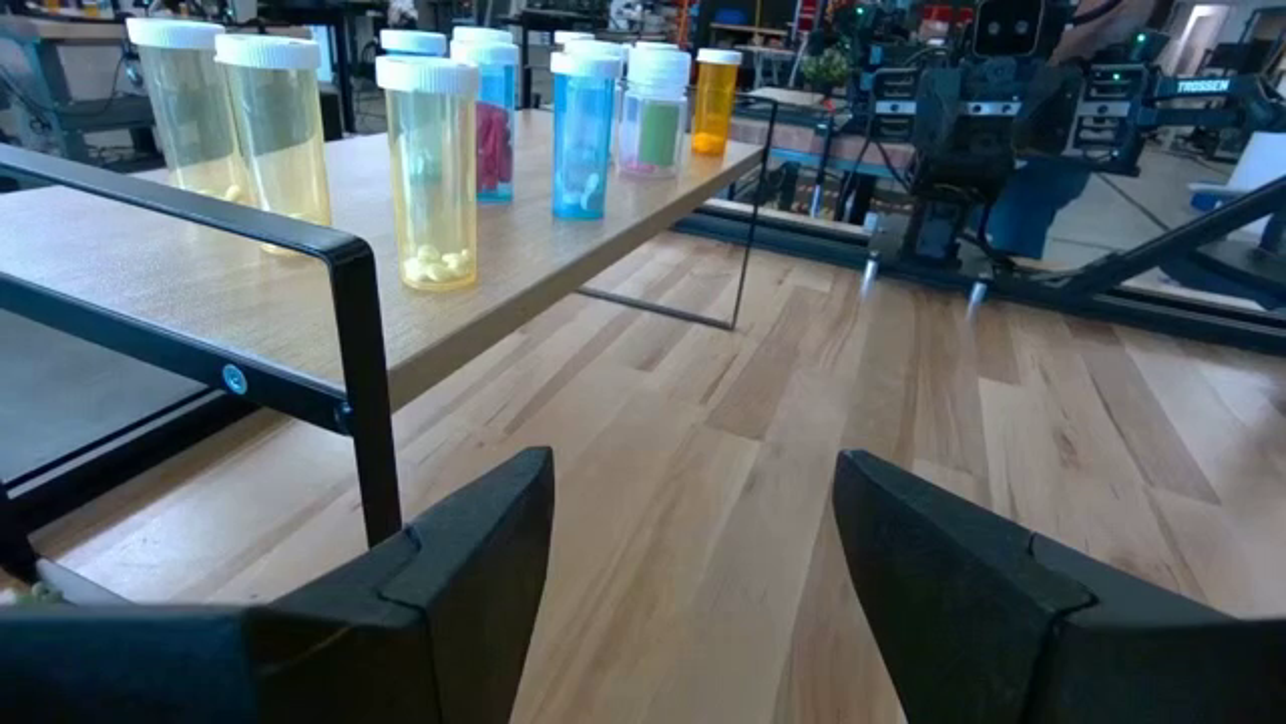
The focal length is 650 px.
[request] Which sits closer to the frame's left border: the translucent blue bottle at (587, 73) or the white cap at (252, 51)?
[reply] the white cap
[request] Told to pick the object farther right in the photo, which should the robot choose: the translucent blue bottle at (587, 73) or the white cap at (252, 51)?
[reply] the translucent blue bottle
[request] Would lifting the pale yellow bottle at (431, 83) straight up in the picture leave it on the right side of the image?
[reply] no
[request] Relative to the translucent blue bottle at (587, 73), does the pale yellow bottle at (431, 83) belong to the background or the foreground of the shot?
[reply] the foreground
